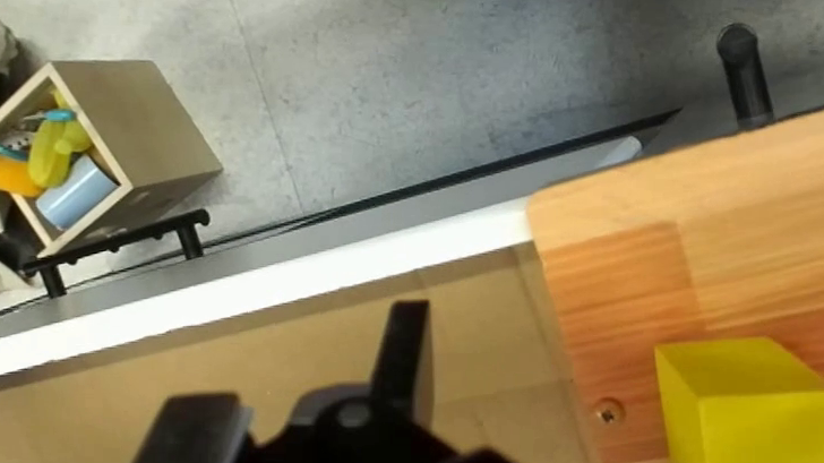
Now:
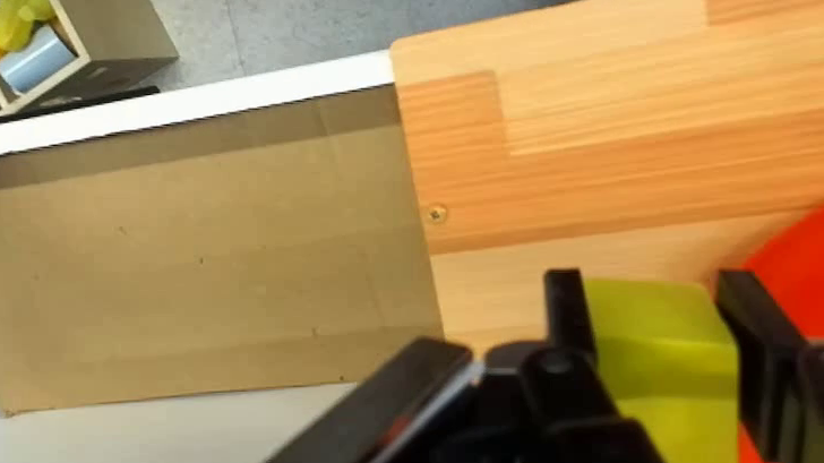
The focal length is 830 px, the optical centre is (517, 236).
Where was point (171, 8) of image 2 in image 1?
[210, 120]
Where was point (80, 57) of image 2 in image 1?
[122, 185]
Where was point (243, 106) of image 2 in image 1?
[332, 283]
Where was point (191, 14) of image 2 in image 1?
[232, 123]
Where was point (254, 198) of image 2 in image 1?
[340, 366]
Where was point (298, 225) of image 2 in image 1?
hidden
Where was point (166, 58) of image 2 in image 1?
[210, 172]
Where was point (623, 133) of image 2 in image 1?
out of view
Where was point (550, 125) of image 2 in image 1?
[759, 288]
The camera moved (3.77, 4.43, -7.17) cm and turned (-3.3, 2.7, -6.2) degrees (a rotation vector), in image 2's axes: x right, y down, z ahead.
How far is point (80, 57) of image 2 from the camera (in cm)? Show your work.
Match in image 1: (122, 185)
Lens distortion: small
With the camera's turn undone = (122, 185) rotated by (3.3, -2.7, 6.2) degrees = (81, 89)
Disparity in y = 89 − 57 = 32 px
Pixels from centre = 89 − 236 = -147 px
Depth = (focal length × move down − pixels from centre × move ahead) ÷ disparity = (830 × 4.43 − (-147) × (-7.17)) ÷ 32 = (3676.9 − 1053.99) ÷ 32 = 2622.91 ÷ 32 = 82.0 cm
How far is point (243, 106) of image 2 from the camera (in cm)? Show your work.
Match in image 1: (332, 283)
Lens distortion: small
With the camera's turn undone = (332, 283) rotated by (3.3, -2.7, 6.2) degrees = (289, 213)
Disparity in y = 213 − 106 = 107 px
Pixels from centre = 213 − 236 = -23 px
Depth = (focal length × move down − pixels from centre × move ahead) ÷ disparity = (830 × 4.43 − (-23) × (-7.17)) ÷ 107 = (3676.9 − 164.91) ÷ 107 = 3511.99 ÷ 107 = 32.8 cm
